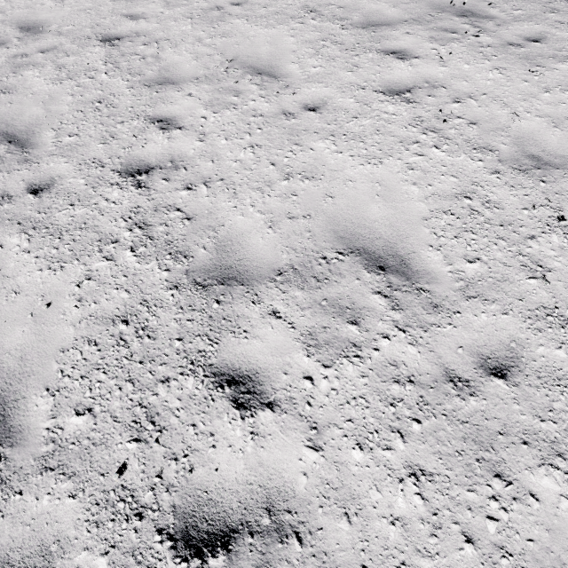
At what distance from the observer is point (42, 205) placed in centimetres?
375

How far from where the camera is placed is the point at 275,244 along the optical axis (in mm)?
3273

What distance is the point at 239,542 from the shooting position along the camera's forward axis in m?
2.08

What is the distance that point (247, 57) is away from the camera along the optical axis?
5.18m

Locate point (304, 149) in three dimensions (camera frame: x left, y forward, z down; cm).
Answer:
(-29, 398, -188)

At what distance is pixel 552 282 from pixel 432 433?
206 cm

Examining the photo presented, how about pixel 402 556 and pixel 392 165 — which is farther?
pixel 392 165

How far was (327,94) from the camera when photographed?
14.8ft

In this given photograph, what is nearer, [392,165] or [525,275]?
[525,275]

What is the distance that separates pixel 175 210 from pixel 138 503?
2986 millimetres

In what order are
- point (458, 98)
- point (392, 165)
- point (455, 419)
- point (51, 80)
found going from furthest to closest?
1. point (51, 80)
2. point (458, 98)
3. point (392, 165)
4. point (455, 419)

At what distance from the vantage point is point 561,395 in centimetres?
243

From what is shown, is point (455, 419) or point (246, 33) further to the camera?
point (246, 33)

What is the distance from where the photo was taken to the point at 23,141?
4.41m

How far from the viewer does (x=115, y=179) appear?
3.91 metres

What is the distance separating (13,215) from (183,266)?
2.53m

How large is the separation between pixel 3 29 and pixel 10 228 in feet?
21.5

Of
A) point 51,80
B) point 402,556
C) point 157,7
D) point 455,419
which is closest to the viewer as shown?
point 402,556

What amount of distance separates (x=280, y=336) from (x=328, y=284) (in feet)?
2.48

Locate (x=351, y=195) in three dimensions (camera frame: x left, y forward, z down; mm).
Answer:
(-847, 3541, -1101)

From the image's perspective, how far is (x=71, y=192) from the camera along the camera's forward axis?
3.84 m

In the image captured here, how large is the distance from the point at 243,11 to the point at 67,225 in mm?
5968

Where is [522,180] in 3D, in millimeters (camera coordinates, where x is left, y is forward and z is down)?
(-2917, 3477, -1266)
